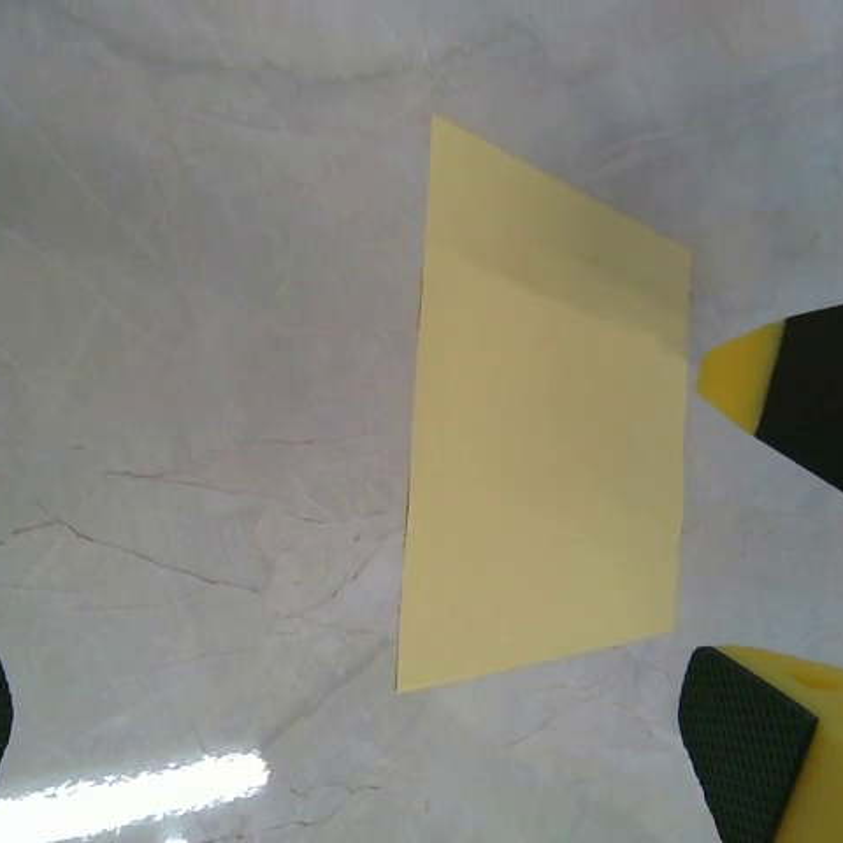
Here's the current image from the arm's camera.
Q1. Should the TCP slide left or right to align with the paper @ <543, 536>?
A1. Easy: right.

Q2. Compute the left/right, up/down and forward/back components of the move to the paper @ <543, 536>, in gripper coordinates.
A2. You'd move 8.3 cm right, 9.0 cm down and 16.1 cm forward.

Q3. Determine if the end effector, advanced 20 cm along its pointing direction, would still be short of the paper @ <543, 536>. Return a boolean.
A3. False

